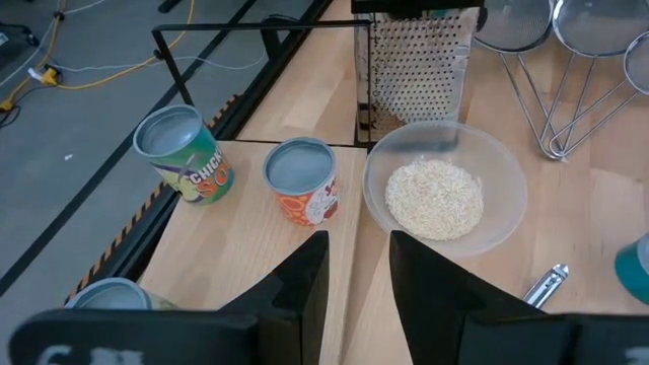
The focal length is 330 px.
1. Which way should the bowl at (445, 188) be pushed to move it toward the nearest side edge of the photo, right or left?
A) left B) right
B
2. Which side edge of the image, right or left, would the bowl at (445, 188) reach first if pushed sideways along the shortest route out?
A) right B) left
A
